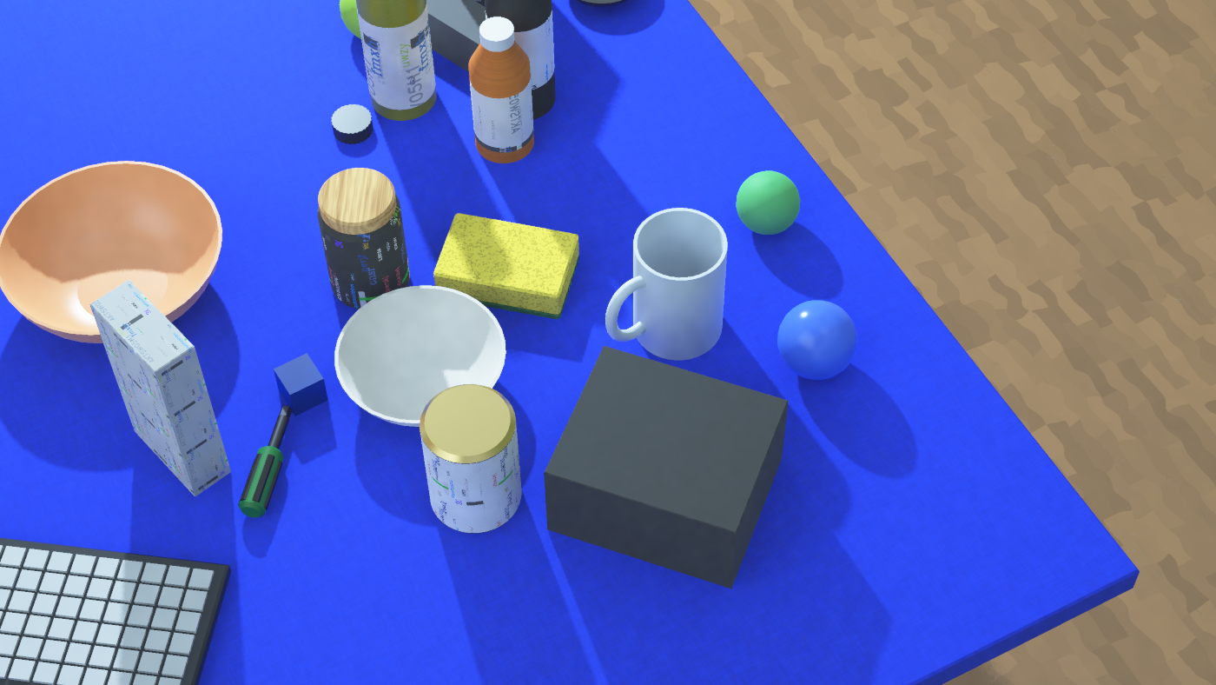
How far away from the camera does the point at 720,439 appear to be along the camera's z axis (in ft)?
5.04

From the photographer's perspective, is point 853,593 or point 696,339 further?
point 696,339

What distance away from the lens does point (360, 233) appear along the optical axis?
1635 millimetres

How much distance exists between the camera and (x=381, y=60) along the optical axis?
179.3 cm

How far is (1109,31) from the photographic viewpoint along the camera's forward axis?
3.14 meters

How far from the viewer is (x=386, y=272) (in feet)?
5.52

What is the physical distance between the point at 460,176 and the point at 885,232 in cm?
121.5

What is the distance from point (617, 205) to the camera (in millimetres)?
1790

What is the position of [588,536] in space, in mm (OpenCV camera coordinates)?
(-16, 154, 1570)

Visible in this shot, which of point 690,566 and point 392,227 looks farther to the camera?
point 392,227

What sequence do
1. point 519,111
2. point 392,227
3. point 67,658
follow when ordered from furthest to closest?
point 519,111
point 392,227
point 67,658

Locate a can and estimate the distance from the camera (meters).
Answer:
(472,457), 1.498 meters

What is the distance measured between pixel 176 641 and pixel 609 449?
361 mm

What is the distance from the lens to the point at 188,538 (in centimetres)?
158.4

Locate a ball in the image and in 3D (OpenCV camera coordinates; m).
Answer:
(768, 202), at (0.140, -0.122, 1.725)

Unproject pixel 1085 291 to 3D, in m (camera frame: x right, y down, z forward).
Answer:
(0.683, -0.073, 2.831)

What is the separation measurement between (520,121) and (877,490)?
47.2 centimetres

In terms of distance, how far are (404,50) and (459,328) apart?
0.28 m

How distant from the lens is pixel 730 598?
154.7cm
